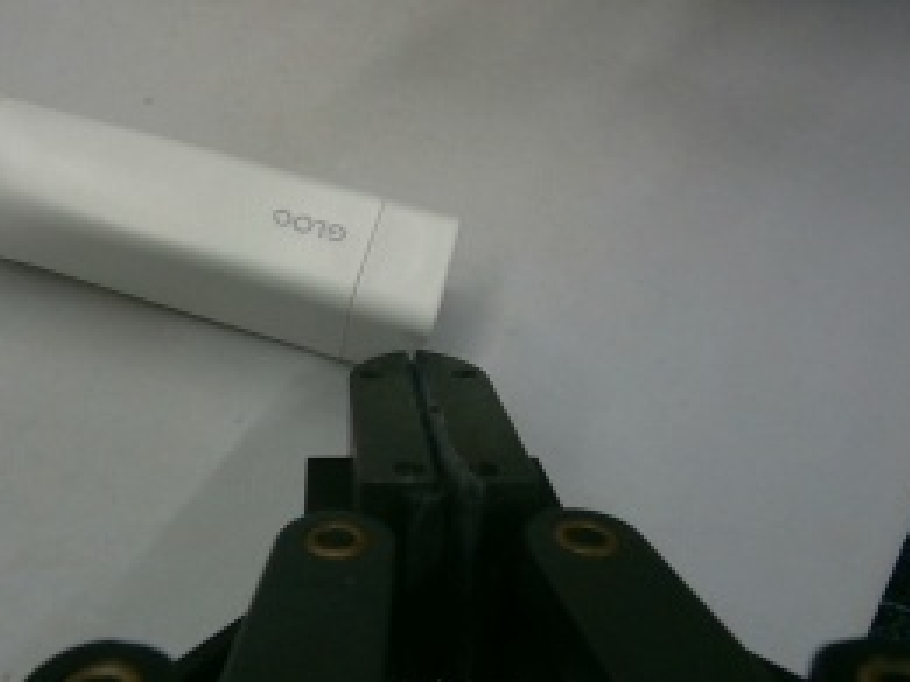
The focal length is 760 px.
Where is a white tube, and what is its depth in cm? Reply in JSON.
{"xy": [260, 250], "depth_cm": 10.3}
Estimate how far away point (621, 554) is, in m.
0.067
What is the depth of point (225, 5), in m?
0.153
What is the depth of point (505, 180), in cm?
13.6
